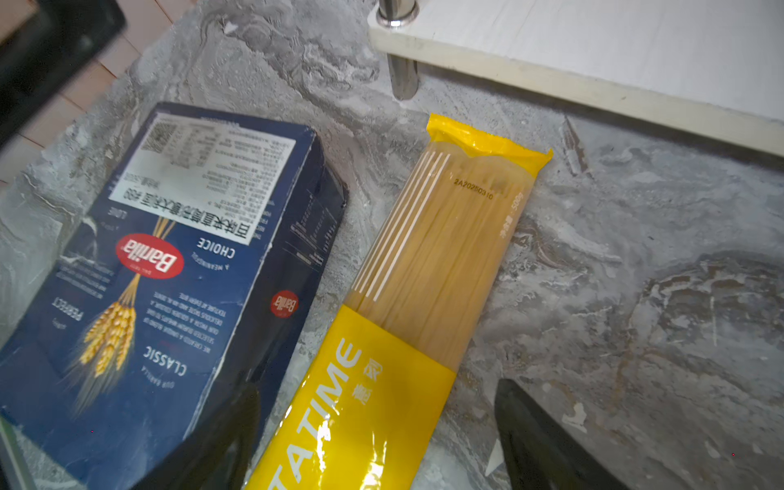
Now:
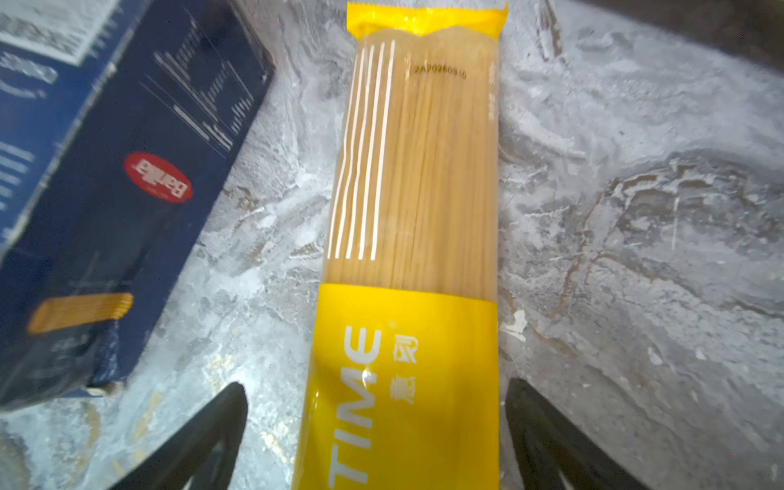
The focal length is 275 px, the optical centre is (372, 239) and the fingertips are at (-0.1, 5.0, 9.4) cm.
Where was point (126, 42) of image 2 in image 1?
[277, 226]
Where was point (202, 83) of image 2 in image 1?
[311, 229]
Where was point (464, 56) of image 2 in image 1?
[496, 183]
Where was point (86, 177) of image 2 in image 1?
[252, 320]
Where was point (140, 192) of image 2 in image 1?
[274, 318]
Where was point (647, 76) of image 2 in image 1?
[668, 186]
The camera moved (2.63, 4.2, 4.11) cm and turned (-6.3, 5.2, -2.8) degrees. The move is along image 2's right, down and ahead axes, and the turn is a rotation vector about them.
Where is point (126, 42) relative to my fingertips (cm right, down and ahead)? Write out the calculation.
In image 1: (277, 226)
Lens distortion: small
Corrected for the turn = (277, 226) rotated by (6.3, -5.2, 2.8) degrees = (248, 189)
Shift in y = 189 - 42 = 147 px
Pixels from centre = 189 - 239 = -50 px
Depth = (focal length × move down - pixels from centre × move ahead) / shift = (275 × 4.2 - (-50) × 4.11) / 147 = (1155 - (-205.5)) / 147 = 1360.5 / 147 = 9.3 cm
Right of the camera ≈ -8.4 cm
Down from the camera ≈ -6.3 cm
Offset = (right, down, depth) - fingertips = (-8.4, -6.3, 9.3) - (-0.1, 5.0, 9.4) = (-8.3, -11.3, -0.1) cm
If I closed now, would that point be between the fingertips? no
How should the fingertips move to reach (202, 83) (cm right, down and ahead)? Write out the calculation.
In image 1: (311, 229)
Lens distortion: small
Corrected for the turn = (311, 229) rotated by (6.3, -5.2, 2.8) degrees = (285, 194)
Shift in y = 194 - 83 = 111 px
Pixels from centre = 194 - 239 = -45 px
Depth = (focal length × move down - pixels from centre × move ahead) / shift = (275 × 4.2 - (-45) × 4.11) / 111 = (1155 - (-184.95)) / 111 = 1339.95 / 111 = 12.1 cm
Right of the camera ≈ -7.5 cm
Down from the camera ≈ -6.5 cm
Offset = (right, down, depth) - fingertips = (-7.5, -6.5, 12.1) - (-0.1, 5.0, 9.4) = (-7.4, -11.5, 2.7) cm
If I closed now, would that point be between the fingertips? no
